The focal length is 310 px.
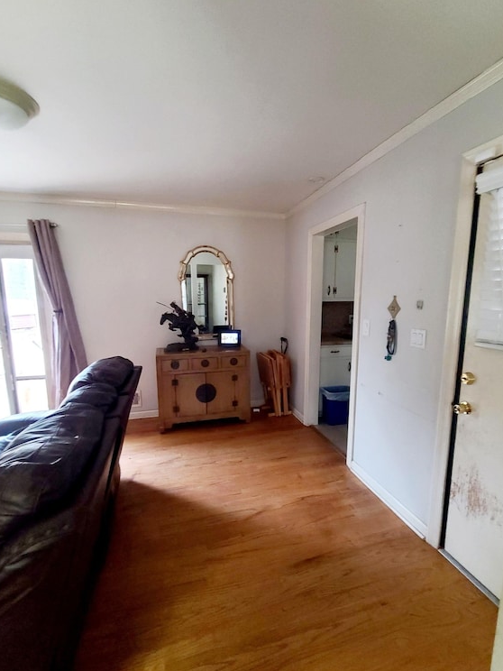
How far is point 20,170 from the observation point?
254 cm

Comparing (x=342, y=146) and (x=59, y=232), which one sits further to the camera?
(x=59, y=232)

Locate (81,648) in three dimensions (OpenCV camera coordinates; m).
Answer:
(-0.68, 1.26, 1.25)

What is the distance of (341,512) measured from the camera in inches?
78.2

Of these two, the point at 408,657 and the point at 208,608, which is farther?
the point at 208,608

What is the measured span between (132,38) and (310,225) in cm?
215

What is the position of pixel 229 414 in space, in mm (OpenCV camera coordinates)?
(-236, 877, 3398)

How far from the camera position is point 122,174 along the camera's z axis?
260cm

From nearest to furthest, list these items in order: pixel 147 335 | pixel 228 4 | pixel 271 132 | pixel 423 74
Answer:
pixel 228 4
pixel 423 74
pixel 271 132
pixel 147 335

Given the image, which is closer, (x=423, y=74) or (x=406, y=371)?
(x=423, y=74)

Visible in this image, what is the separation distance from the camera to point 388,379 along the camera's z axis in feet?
6.68

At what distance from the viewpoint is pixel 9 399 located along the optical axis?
11.1 ft

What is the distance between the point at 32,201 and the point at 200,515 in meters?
3.30

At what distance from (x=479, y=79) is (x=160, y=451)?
3249mm

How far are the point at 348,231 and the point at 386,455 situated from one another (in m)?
2.62

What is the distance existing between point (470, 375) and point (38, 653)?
6.32 ft

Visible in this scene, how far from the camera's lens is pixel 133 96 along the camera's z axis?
156cm

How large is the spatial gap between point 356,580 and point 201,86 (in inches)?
99.3

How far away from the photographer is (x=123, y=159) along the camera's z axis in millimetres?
2312

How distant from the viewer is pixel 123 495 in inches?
87.4

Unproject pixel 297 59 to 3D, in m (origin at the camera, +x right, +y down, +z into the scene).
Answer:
(0.20, -1.14, 1.28)

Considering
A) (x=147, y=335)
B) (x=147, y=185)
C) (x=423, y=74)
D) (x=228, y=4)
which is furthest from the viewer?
(x=147, y=335)

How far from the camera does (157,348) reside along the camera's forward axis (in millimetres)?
3609
